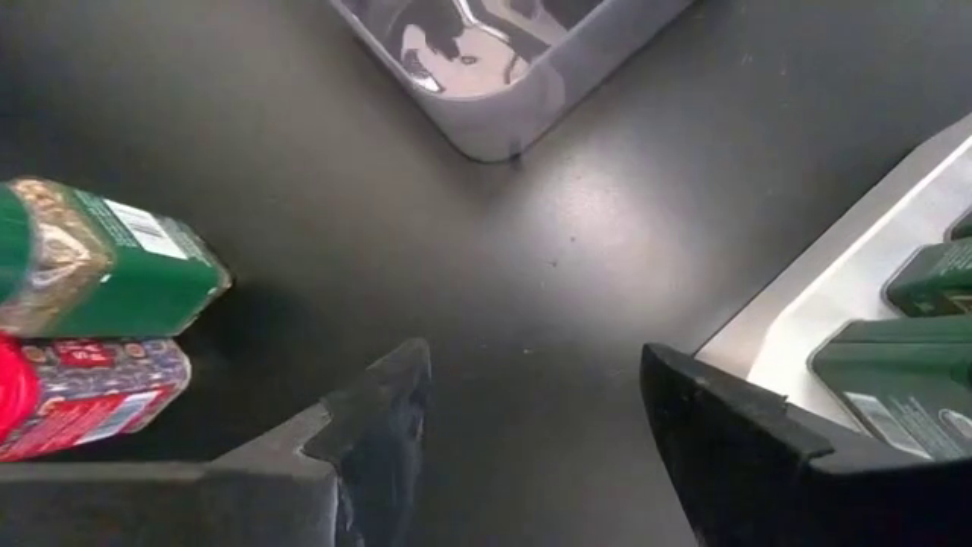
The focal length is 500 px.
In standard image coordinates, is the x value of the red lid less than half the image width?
Yes.
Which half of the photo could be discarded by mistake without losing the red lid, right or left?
Right.
